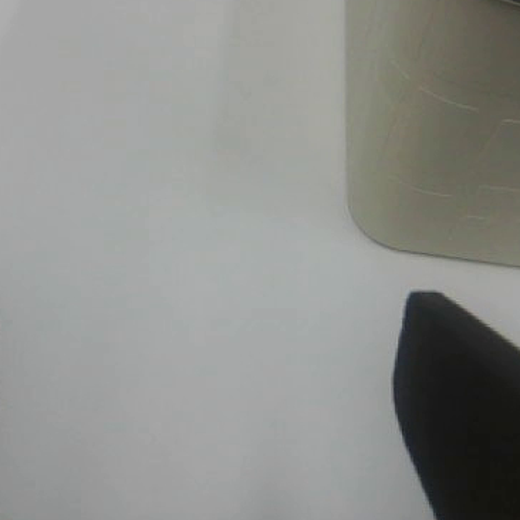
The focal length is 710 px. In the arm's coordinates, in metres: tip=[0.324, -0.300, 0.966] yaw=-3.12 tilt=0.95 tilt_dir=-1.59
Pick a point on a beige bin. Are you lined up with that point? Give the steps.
Beige bin: pixel (480, 128)
Where the gripper would land if lowered straight down: below the picture
Gap right in the picture ~ 0.142 m
Gap up in the picture ~ 0.151 m
Picture right, in the arm's axes = (cos(yaw), sin(yaw)) = (cos(-3.12), sin(-3.12)) = (-1.000, -0.022)
Picture up, in the arm's axes = (-sin(yaw), cos(yaw)) = (0.022, -1.000)
Move = gap right * picture right + gap up * picture up = 0.142 * (-1.000, -0.022) + 0.151 * (0.022, -1.000) = (-0.139, -0.154) m
New position = tip + move = (0.324, -0.300) + (-0.139, -0.154) = (0.185, -0.454) m
Length of the move = sqrt((-0.139)**2 + (-0.154)**2) = 0.207 m
Lined up (within 0.02 m)? 0.207 >= 0.02, so no
